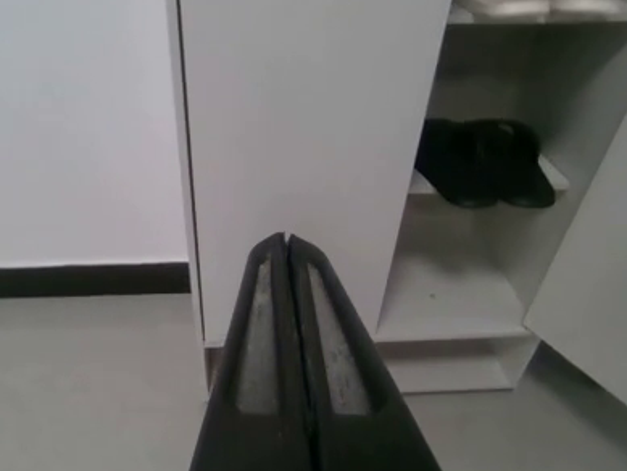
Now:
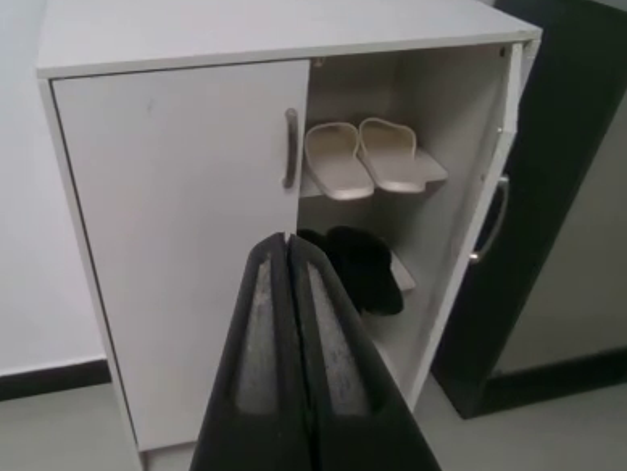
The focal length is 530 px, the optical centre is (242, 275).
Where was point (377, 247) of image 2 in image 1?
[524, 137]
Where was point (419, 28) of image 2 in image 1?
out of view
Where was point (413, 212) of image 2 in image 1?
[579, 87]
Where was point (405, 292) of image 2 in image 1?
[558, 191]
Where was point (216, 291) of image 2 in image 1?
[330, 120]
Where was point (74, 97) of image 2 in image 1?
out of view
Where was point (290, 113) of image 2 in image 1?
out of view
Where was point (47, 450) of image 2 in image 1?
[107, 349]
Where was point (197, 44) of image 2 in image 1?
out of view
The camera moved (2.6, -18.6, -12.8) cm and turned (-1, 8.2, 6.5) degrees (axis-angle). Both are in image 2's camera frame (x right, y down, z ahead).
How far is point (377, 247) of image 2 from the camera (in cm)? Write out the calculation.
In image 1: (524, 137)
Lens distortion: small
With the camera's turn undone = (524, 137) rotated by (1, -8.2, -6.5) degrees = (418, 110)
Shift in y = 110 - 247 = -137 px
Pixels from centre = 110 - 275 = -165 px
Depth = (focal length * move down - pixels from centre * move ahead) / shift = (530 * (-18.6) - (-165) * (-12.8)) / (-137) = (-9858 - 2112) / (-137) = -11970 / (-137) = 87.4 cm
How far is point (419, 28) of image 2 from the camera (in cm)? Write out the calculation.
In image 1: out of view, so can't triangulate
Depth by eye ≈ 52.3 cm
